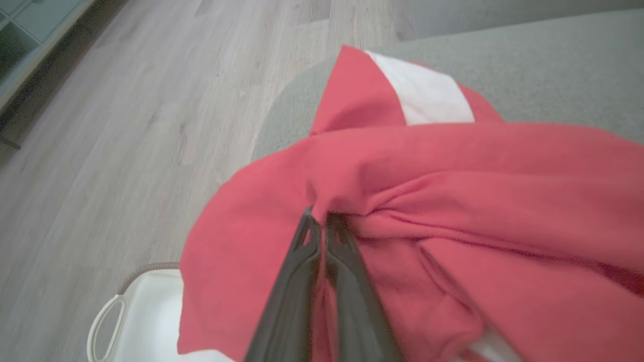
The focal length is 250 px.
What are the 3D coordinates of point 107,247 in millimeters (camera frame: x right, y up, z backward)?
(-611, -160, -679)

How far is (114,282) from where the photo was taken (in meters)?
0.623

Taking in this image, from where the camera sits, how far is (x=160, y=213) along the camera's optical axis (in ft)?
2.293

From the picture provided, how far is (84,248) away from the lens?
0.699 meters

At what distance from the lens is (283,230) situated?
120 mm

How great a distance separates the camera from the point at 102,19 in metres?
1.566

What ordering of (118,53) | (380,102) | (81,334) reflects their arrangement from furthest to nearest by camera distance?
(118,53), (81,334), (380,102)

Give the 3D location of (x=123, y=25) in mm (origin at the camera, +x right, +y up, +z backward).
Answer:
(-1200, 1002, -1410)

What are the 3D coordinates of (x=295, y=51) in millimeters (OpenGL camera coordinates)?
(-97, 502, -869)

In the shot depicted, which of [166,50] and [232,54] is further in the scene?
[166,50]

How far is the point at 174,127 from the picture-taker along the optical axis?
84.9 centimetres

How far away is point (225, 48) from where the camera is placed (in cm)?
99.2

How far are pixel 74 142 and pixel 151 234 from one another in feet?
2.345

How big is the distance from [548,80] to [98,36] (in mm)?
2190

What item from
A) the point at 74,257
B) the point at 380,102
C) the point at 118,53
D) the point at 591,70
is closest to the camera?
the point at 380,102

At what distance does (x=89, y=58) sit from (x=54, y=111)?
1.320 ft

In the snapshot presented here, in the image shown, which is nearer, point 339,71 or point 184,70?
point 339,71

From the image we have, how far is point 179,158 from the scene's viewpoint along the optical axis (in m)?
0.781

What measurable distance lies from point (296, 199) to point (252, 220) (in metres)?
0.025

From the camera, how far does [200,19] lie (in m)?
1.170

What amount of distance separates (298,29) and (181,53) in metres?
0.552

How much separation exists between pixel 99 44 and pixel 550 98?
2.070 m
